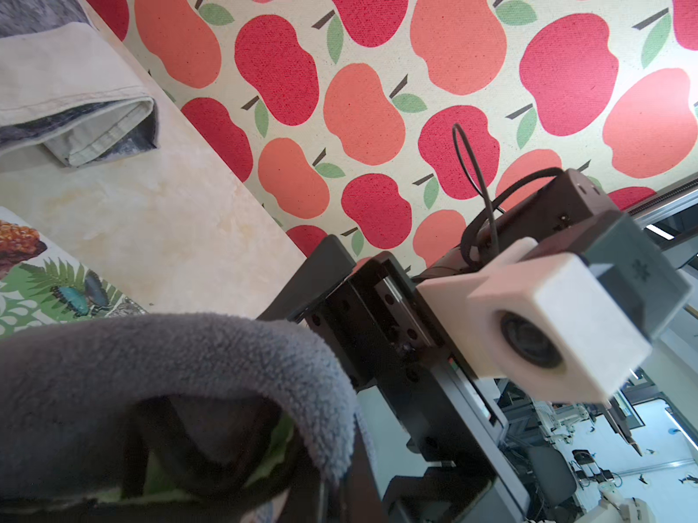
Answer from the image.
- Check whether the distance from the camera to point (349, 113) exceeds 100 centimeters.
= nope
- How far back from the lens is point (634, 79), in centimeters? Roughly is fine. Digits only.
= 52
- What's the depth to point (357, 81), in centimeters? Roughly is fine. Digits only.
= 56
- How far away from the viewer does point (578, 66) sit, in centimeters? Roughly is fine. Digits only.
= 52
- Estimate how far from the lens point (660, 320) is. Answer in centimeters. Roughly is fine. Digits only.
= 9
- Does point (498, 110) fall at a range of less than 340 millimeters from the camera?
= nope
